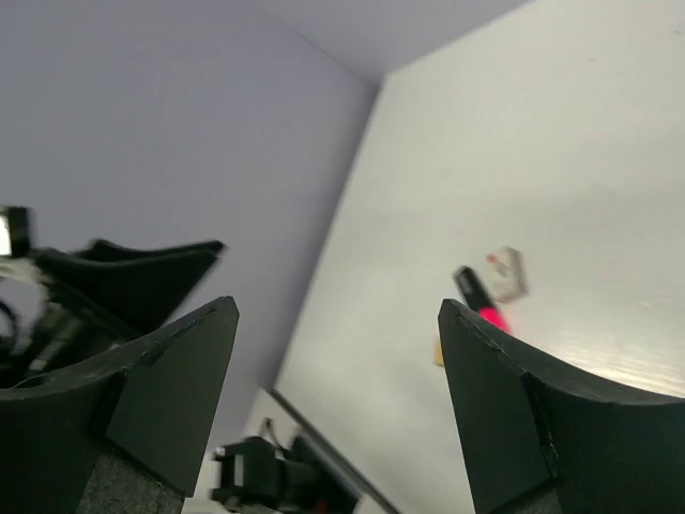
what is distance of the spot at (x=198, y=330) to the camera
~115 mm
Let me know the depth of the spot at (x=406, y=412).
~515 mm
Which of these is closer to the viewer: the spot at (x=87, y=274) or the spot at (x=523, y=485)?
The spot at (x=523, y=485)
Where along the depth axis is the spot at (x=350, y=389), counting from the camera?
~625 mm
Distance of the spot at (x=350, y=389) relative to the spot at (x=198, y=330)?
~543 mm
